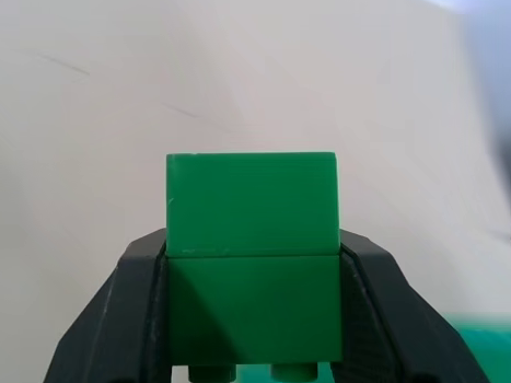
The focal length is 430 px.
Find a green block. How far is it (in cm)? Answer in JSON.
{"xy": [233, 204], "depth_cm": 8.0}
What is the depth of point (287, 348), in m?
0.077
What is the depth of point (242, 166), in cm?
8.1
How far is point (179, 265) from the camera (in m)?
0.079
